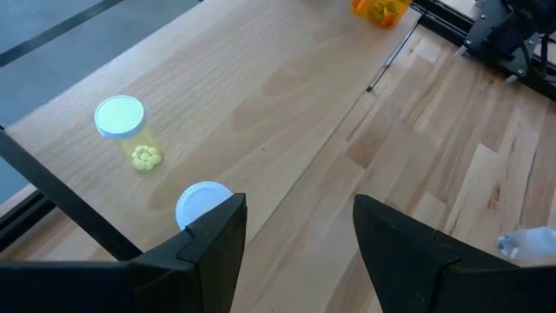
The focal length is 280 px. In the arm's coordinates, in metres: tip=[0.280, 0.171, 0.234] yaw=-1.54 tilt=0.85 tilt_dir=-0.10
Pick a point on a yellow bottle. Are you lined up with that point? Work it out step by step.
Yellow bottle: at (122, 126)
Going straight down, the gripper lands at: (259, 274)
Offset right in the image ≈ -0.093 m
Offset up in the image ≈ 0.054 m
Image right, in the arm's axes = (cos(yaw), sin(yaw)) = (cos(-1.54), sin(-1.54)) = (0.031, -1.000)
Image up, in the arm's axes = (-sin(yaw), cos(yaw)) = (1.000, 0.031)
Move = offset right * image right + offset up * image up = -0.093 * (0.031, -1.000) + 0.054 * (1.000, 0.031) = (0.051, 0.095) m
Target = tip + move = (0.280, 0.171) + (0.051, 0.095) = (0.331, 0.266) m
Length of the move = sqrt(0.051^2 + 0.095^2) = 0.108 m
Lined up (within 0.02 m)? 0.108 >= 0.02, so no
